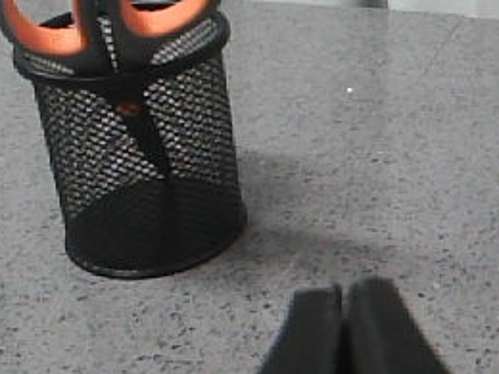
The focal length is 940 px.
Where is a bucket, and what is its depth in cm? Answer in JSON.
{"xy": [141, 160], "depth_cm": 37.4}
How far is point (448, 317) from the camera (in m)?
0.37
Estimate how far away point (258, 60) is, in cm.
61.0
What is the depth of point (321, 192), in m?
0.46
